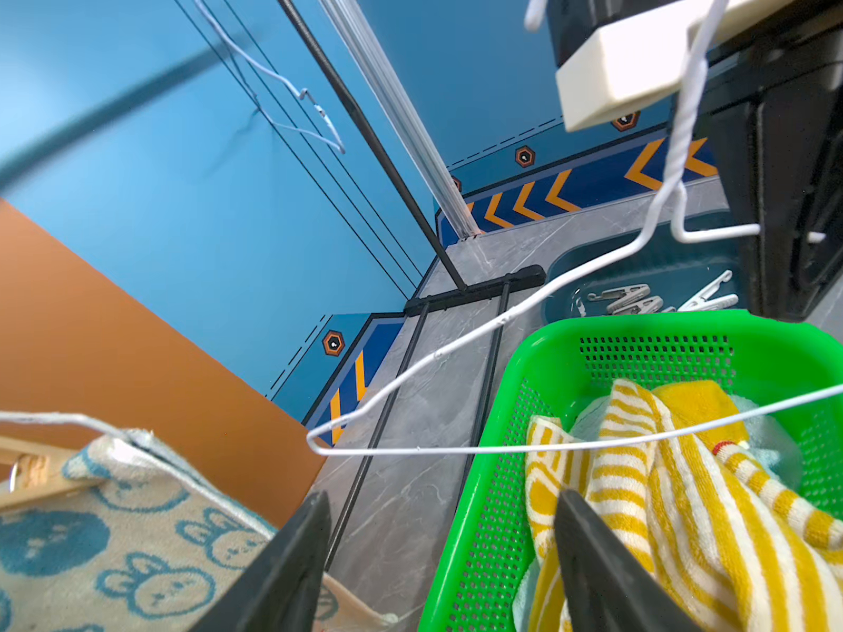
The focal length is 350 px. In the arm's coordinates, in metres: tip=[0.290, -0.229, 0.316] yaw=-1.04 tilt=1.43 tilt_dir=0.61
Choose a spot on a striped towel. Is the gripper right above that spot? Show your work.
Striped towel: at (748, 556)
Spot straight below the gripper: below the picture
Error right in the picture ≈ 0.079 m
Error up in the picture ≈ 0.026 m
Picture right, in the arm's axes = (cos(yaw), sin(yaw)) = (cos(-1.04), sin(-1.04)) = (0.506, -0.862)
Picture up, in the arm's axes = (-sin(yaw), cos(yaw)) = (0.862, 0.506)
Move = error right × picture right + error up × picture up = 0.079 × (0.506, -0.862) + 0.026 × (0.862, 0.506) = (0.062, -0.055) m
Target = tip + move = (0.290, -0.229) + (0.062, -0.055) = (0.352, -0.284) m
Distance to move = √(0.062² + (-0.055)²) = 0.083 m
Lined up (within 0.02 m)? 0.083 ≥ 0.02, so no
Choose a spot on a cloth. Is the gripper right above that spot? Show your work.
Cloth: at (127, 554)
Spot straight below the gripper: below the picture
Error right in the picture ≈ -0.233 m
Error up in the picture ≈ 0.043 m
Picture right, in the arm's axes = (cos(yaw), sin(yaw)) = (cos(-1.04), sin(-1.04)) = (0.506, -0.862)
Picture up, in the arm's axes = (-sin(yaw), cos(yaw)) = (0.862, 0.506)
Move = error right × picture right + error up × picture up = -0.233 × (0.506, -0.862) + 0.043 × (0.862, 0.506) = (-0.081, 0.223) m
Target = tip + move = (0.290, -0.229) + (-0.081, 0.223) = (0.209, -0.006) m
Distance to move = √((-0.081)² + 0.223²) = 0.237 m
Lined up (within 0.02 m)? 0.237 ≥ 0.02, so no
